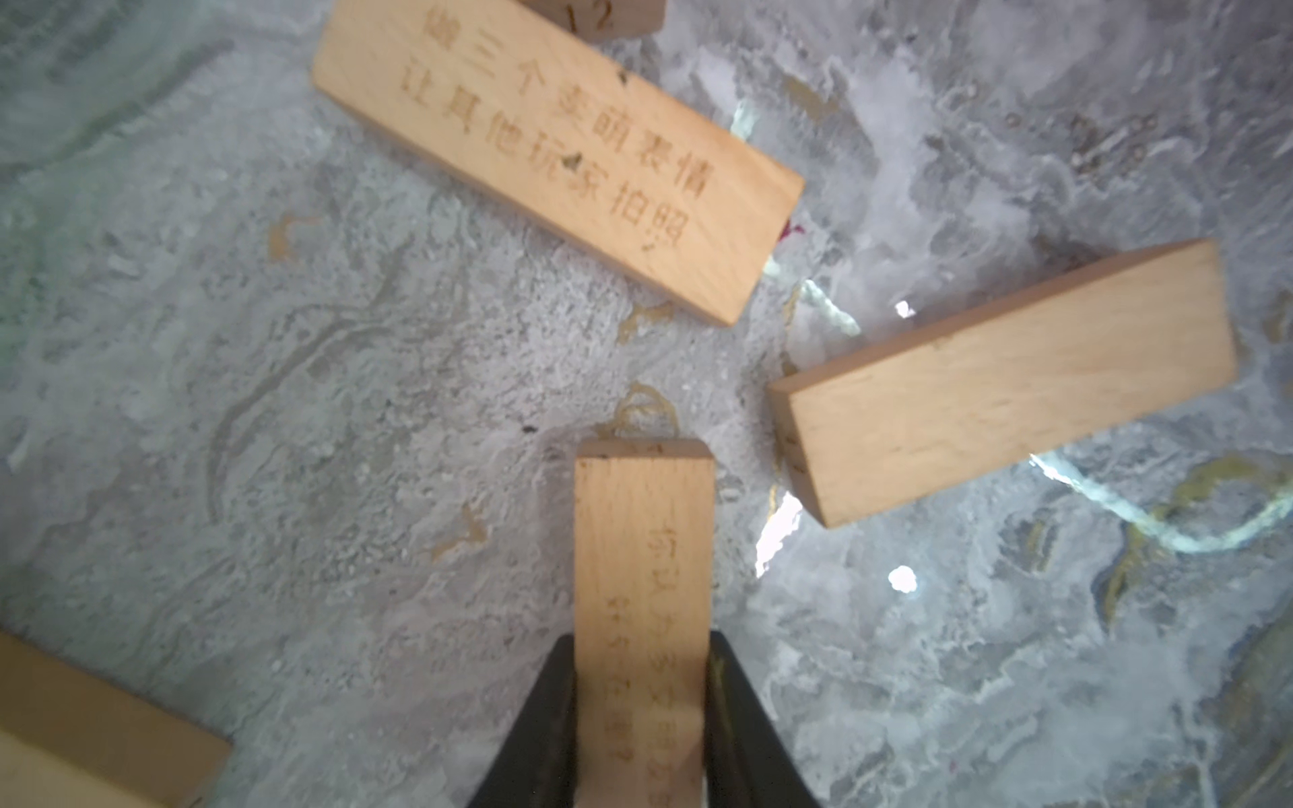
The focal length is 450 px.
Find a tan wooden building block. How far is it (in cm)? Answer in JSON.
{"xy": [644, 483], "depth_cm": 7.7}
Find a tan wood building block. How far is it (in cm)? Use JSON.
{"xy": [469, 77], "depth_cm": 6.9}
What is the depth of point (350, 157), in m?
0.083
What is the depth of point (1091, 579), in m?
0.098
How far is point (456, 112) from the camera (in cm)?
6.9
